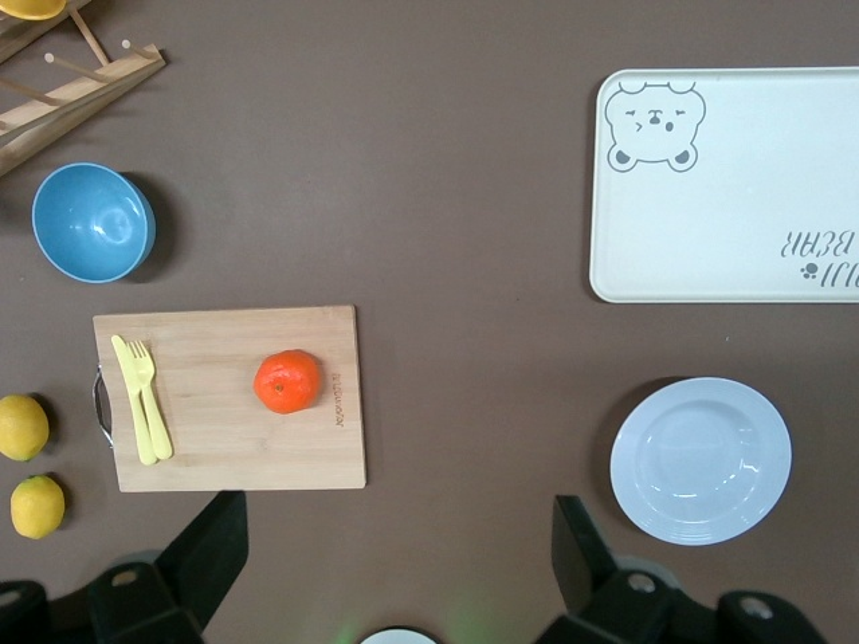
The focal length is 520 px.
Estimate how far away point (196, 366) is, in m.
0.654
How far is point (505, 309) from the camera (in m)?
0.643
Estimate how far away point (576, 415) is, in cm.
66.4
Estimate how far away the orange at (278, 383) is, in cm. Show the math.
Actual size ≈ 7.4 cm
Edges: (254, 390), (318, 374)
Size in pixels = √((318 − 254)² + (390 − 374)²) = 66 px
Distance from the camera = focal length × actual size ÷ size in pixels = 520 × 7.4 ÷ 66 = 58.3 cm
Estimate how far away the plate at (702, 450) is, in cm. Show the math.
Actual size ≈ 22.1 cm
Edges: (637, 525), (764, 398)
Size in pixels = √((764 − 637)² + (525 − 398)²) = 180 px
Distance from the camera = focal length × actual size ÷ size in pixels = 520 × 22.1 ÷ 180 = 63.8 cm
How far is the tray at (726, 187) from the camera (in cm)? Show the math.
Actual size ≈ 26.6 cm
Edges: (724, 70), (724, 301)
Size in pixels = 301 − 70 = 231 px
Distance from the camera = focal length × actual size ÷ size in pixels = 520 × 26.6 ÷ 231 = 59.9 cm
